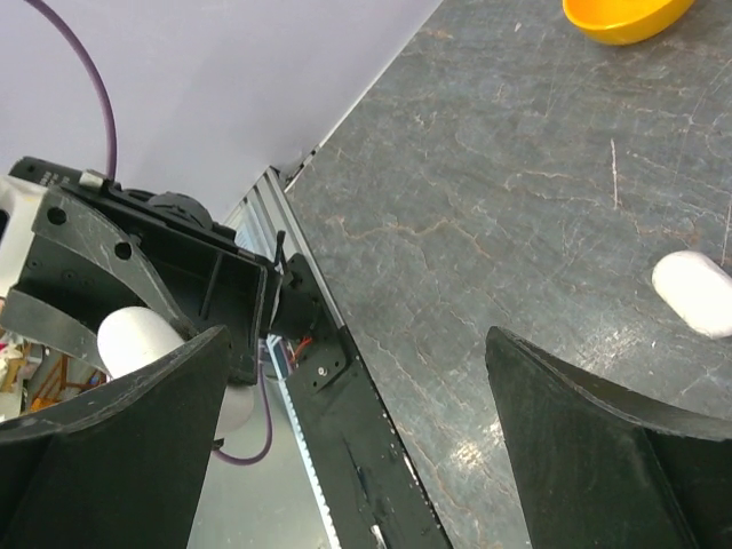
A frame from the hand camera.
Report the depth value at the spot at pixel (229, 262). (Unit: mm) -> About 223 mm.
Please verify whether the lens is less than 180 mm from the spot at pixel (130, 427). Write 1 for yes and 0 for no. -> 1
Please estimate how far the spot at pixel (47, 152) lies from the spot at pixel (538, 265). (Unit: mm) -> About 655 mm.
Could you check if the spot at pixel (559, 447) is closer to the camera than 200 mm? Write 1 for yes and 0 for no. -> 1
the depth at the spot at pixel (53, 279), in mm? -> About 206 mm.
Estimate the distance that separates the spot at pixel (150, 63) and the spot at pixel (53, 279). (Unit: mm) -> About 500 mm.
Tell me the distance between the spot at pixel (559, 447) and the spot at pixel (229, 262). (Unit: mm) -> About 174 mm.
